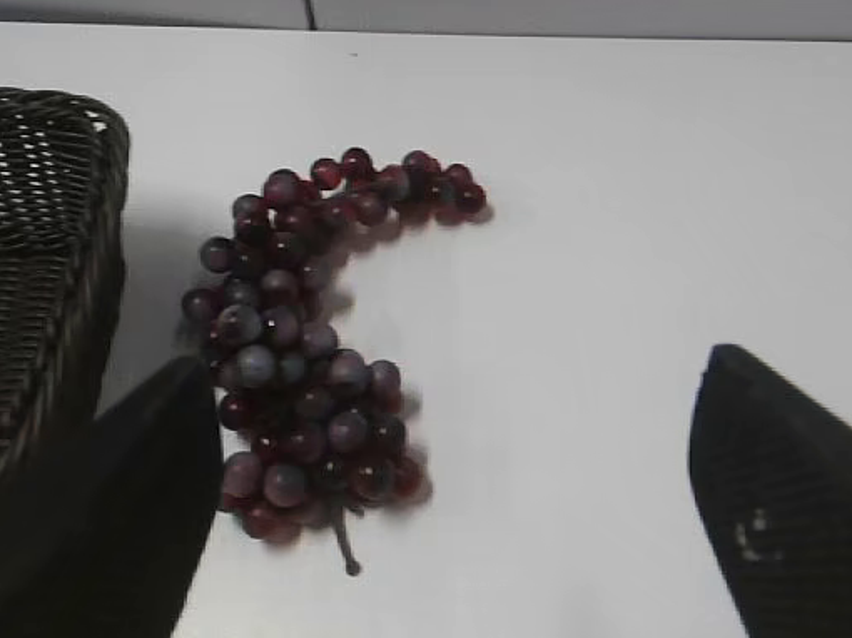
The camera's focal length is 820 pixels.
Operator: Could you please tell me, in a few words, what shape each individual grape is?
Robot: Round, like a small ball
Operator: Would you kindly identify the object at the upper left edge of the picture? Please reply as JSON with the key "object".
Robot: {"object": "dark woven basket"}
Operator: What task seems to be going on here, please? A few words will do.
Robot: Picking up a bunch of grapes
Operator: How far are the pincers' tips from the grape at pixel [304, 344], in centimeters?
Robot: 25.1
